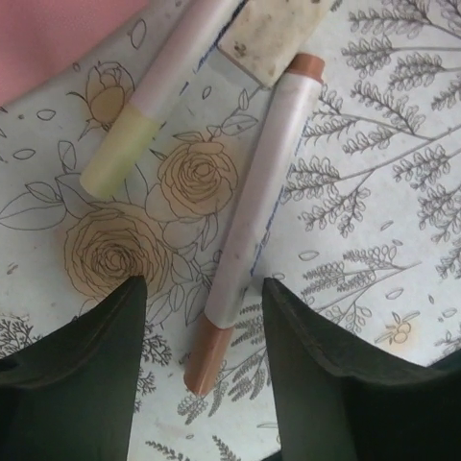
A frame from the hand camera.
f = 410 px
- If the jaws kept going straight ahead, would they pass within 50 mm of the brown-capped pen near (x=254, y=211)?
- Yes
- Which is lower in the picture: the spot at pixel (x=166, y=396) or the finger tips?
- The spot at pixel (x=166, y=396)
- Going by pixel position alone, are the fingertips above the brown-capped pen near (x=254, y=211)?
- No
